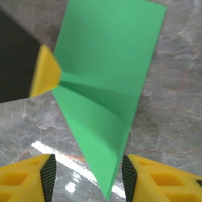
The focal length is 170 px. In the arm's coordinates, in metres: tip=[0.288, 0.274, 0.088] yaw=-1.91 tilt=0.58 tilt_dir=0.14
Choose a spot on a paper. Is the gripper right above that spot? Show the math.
Paper: at (104, 126)
Going straight down, the gripper lands at: (110, 139)
Error right in the picture ≈ -0.005 m
Error up in the picture ≈ 0.012 m
Picture right, in the arm's axes = (cos(yaw), sin(yaw)) = (cos(-1.91), sin(-1.91)) = (-0.333, -0.943)
Picture up, in the arm's axes = (-sin(yaw), cos(yaw)) = (0.943, -0.333)
Move = error right × picture right + error up × picture up = -0.005 × (-0.333, -0.943) + 0.012 × (0.943, -0.333) = (0.013, 0.001) m
New position = tip + move = (0.288, 0.274) + (0.013, 0.001) = (0.301, 0.275) m
Distance to move = √(0.013² + 0.001²) = 0.013 m
Lined up (within 0.02 m)? 0.013 < 0.02, so yes
